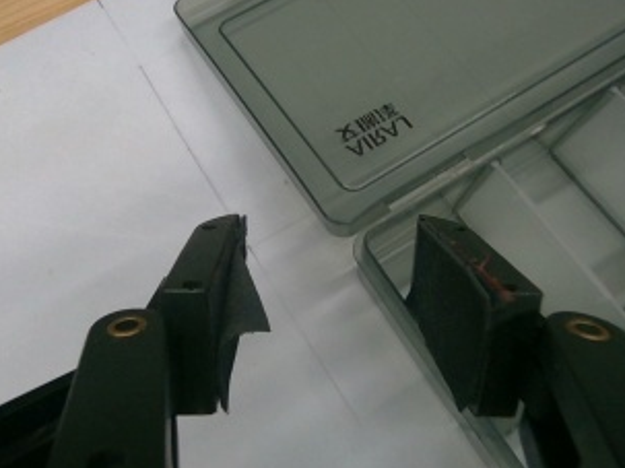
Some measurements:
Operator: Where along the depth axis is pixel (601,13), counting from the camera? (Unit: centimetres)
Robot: 20.9
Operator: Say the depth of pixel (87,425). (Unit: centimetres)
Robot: 5.0
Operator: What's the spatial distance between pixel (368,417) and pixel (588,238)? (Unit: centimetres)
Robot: 10.7
